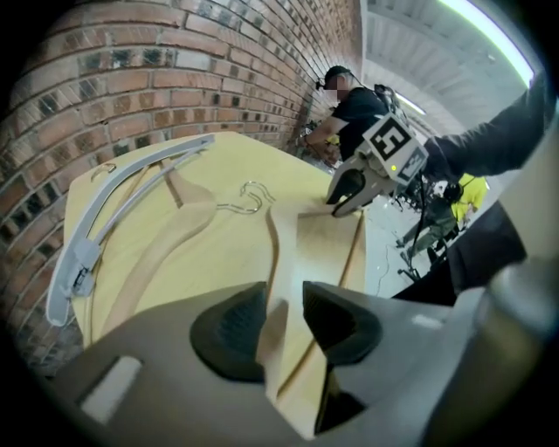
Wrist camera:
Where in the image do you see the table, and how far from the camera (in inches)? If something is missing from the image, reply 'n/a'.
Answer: (x=232, y=261), 5 inches
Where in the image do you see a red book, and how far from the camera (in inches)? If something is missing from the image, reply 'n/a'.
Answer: n/a
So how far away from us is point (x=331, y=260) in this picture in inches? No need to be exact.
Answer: Point (x=331, y=260) sits 7 inches from the camera.
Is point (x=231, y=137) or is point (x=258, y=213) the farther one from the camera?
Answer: Comparing how far point (x=231, y=137) and point (x=258, y=213) are from the camera, the farther is point (x=231, y=137).
